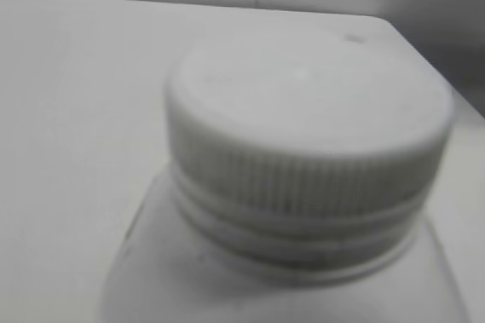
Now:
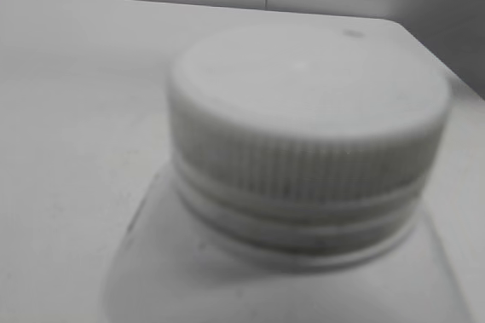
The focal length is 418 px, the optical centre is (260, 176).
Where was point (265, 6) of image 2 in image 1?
[256, 4]
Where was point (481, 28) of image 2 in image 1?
[468, 25]
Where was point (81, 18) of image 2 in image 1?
[76, 20]
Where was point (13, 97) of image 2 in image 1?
[13, 104]
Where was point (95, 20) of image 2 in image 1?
[90, 21]
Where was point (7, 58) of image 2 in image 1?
[5, 63]
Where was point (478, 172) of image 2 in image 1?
[455, 173]
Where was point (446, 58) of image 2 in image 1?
[434, 54]
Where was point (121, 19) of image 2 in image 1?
[115, 20]
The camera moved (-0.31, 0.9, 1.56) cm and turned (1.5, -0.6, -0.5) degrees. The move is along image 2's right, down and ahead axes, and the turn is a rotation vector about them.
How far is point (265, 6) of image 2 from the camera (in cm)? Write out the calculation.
In image 1: (256, 4)
Lens distortion: small
Without the rotation = (256, 4) rotated by (-1.5, 0.6, 0.5) degrees = (262, 17)
Disparity in y = 17 − 6 = 11 px
Pixels from centre = 17 − 176 = -159 px
Depth = (focal length × move down − pixels from centre × move ahead) ÷ disparity = (418 × 0.9 − (-159) × 1.56) ÷ 11 = (376.2 − (-248.04)) ÷ 11 = 624.24 ÷ 11 = 56.7 cm
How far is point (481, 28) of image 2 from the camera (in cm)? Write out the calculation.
In image 1: (468, 25)
Lens distortion: small
Without the rotation = (468, 25) rotated by (-1.5, 0.6, 0.5) degrees = (473, 38)
Disparity in y = 38 − 28 = 10 px
Pixels from centre = 38 − 176 = -138 px
Depth = (focal length × move down − pixels from centre × move ahead) ÷ disparity = (418 × 0.9 − (-138) × 1.56) ÷ 10 = (376.2 − (-215.28)) ÷ 10 = 591.48 ÷ 10 = 59.1 cm
